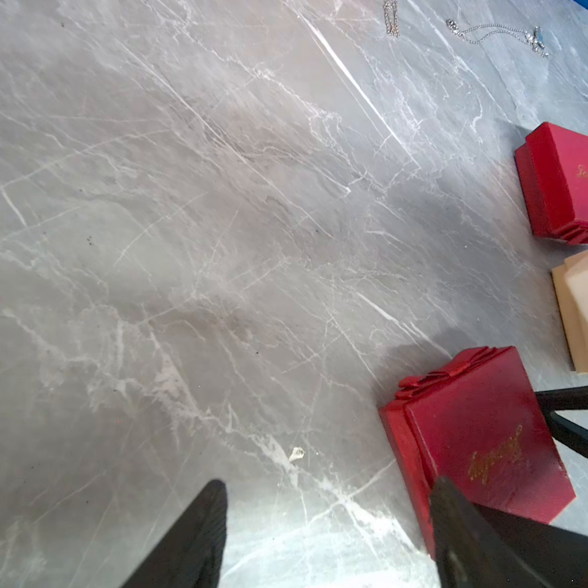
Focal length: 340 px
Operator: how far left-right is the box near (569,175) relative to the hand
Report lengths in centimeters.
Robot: 19.0 right
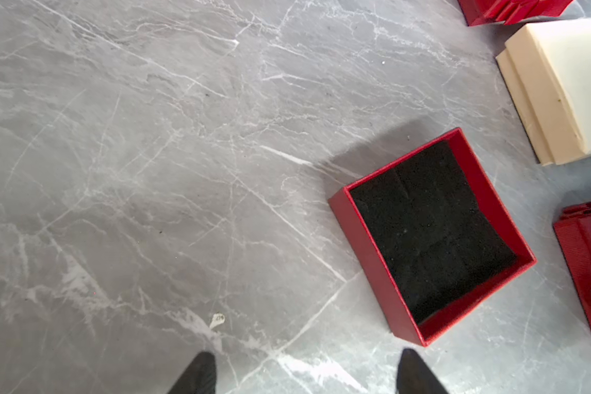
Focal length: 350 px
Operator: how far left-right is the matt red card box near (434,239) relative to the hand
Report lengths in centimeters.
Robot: 7.4 right
